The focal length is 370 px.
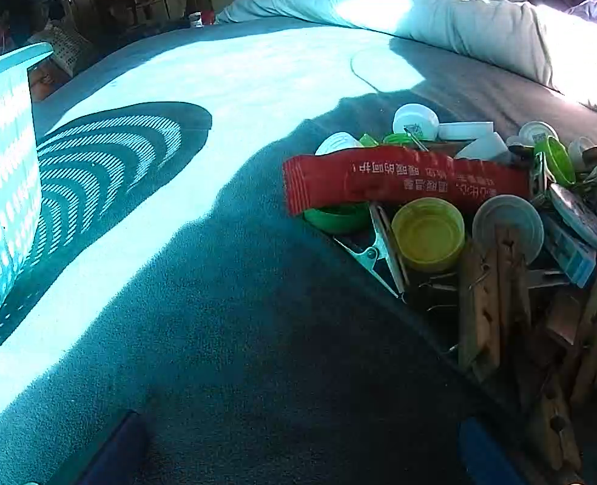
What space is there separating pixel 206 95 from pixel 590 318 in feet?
1.306

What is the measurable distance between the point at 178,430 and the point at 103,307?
7.9cm

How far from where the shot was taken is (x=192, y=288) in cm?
16.1

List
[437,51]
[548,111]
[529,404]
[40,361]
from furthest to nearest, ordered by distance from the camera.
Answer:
1. [437,51]
2. [548,111]
3. [40,361]
4. [529,404]

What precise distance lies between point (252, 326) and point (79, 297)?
9.6cm

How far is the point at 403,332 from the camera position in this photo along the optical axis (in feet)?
0.430

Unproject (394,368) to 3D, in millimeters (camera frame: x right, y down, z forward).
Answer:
(34, 43, 121)

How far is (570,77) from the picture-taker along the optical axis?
35.5 centimetres

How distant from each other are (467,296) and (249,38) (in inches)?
27.93

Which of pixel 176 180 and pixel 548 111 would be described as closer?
pixel 176 180

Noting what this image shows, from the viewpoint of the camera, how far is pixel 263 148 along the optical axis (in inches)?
10.17

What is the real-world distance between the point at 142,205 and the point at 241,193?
2.58 inches

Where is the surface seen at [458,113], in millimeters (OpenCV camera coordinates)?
(137, -118, 292)

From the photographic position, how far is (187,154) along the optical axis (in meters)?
0.267

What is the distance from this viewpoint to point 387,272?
0.135 m

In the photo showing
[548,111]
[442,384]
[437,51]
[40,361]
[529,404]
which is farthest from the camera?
[437,51]

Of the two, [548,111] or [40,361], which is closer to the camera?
[40,361]

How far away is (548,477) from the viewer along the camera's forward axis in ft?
0.191

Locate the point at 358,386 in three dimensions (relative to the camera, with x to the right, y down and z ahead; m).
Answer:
(0.021, 0.048, 0.117)

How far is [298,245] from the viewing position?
174 mm

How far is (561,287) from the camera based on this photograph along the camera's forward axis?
106 mm

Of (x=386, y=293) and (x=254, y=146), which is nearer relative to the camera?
(x=386, y=293)
